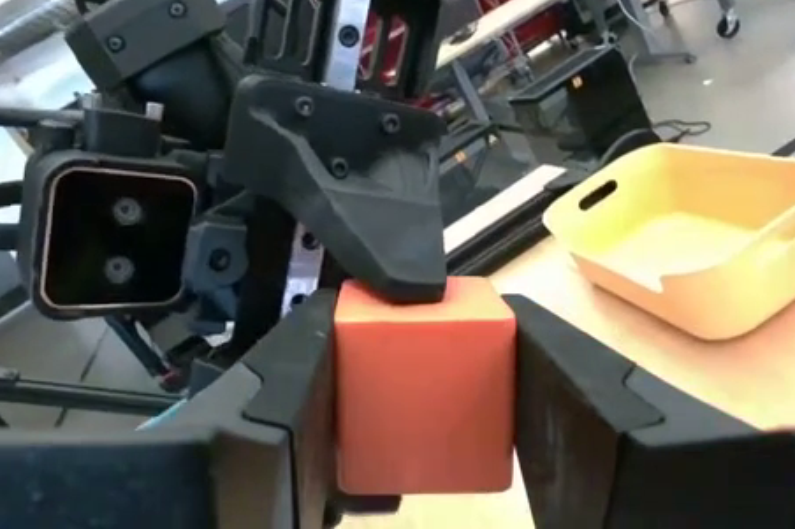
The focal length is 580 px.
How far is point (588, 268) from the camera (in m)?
0.52
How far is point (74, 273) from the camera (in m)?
0.16
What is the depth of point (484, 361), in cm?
9.4
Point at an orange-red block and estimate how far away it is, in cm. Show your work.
Position in the image: (423, 384)
Edges: (425, 305), (427, 493)
Size in the image = sqrt((427 - 425)**2 + (493 - 305)**2) = 188 px
Real size ~ 3.2 cm
Depth = focal length * real size / size in the image = 580 * 3.2 / 188 = 9.9 cm
